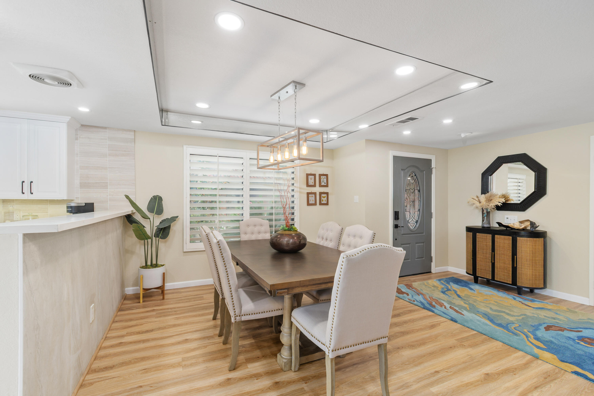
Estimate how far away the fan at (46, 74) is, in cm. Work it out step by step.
Endpoints: (11, 62), (82, 87)
Actual size ≈ 60.2 cm
Size in the image = √((82 − 11)² + (87 − 62)²) = 75 px
Focal length ≈ 260 px
Depth = focal length × actual size ÷ size in the image = 260 × 60.2 ÷ 75 = 208.7 cm
